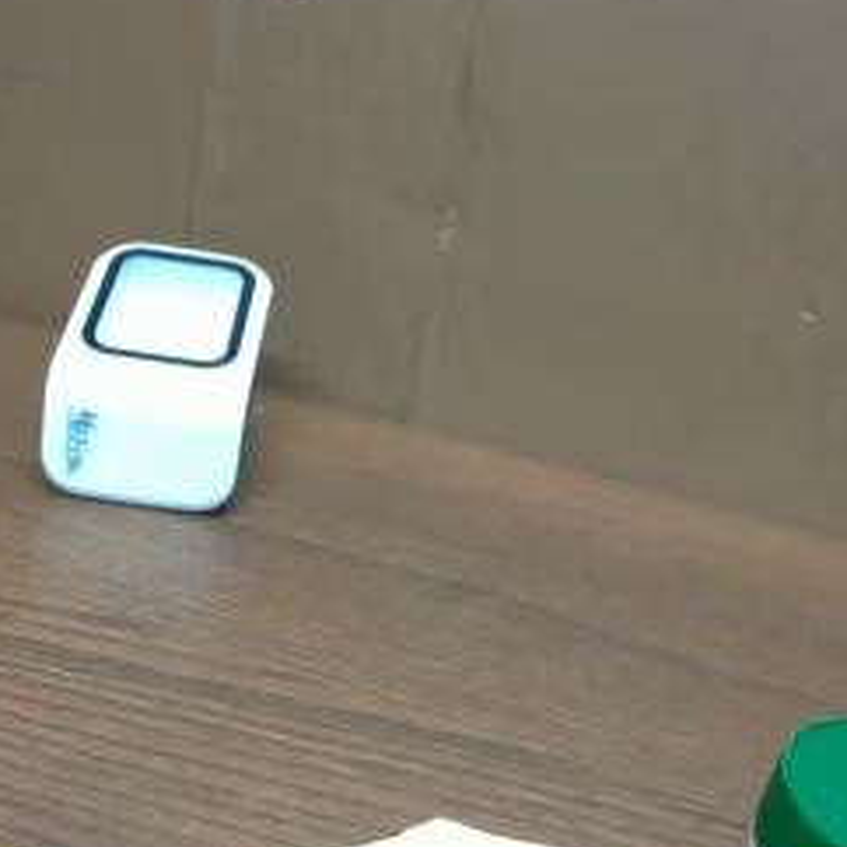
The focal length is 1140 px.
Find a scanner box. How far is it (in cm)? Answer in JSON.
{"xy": [162, 379], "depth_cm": 50.2}
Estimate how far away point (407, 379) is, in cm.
64.9
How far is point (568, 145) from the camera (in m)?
0.575
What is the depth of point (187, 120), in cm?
63.6
